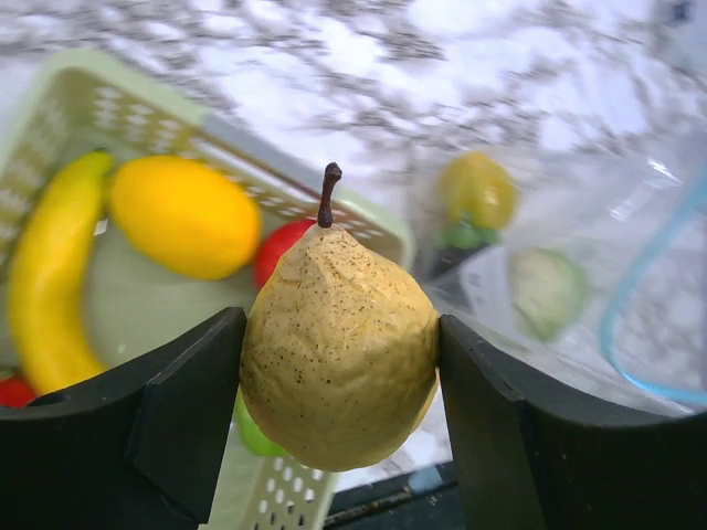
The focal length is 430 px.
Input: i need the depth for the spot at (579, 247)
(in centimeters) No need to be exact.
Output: Around 51 centimeters.
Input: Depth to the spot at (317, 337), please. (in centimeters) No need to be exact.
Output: Around 12 centimeters.
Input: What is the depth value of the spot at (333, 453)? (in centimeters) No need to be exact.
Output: Around 12 centimeters.
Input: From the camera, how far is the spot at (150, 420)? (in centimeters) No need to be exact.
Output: Around 8 centimeters.
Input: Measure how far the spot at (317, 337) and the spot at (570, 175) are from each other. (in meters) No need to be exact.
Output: Around 0.47 meters.
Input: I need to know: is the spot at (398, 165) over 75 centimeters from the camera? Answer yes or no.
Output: No.
